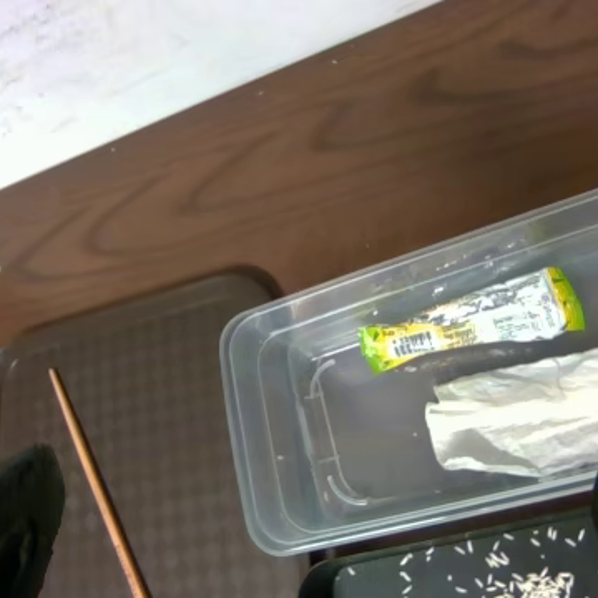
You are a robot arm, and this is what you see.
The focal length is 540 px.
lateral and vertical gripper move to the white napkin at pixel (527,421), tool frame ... Right 12.1 centimeters, down 12.9 centimeters
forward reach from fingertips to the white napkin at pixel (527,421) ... 18.9 centimeters
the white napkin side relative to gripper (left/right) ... Right
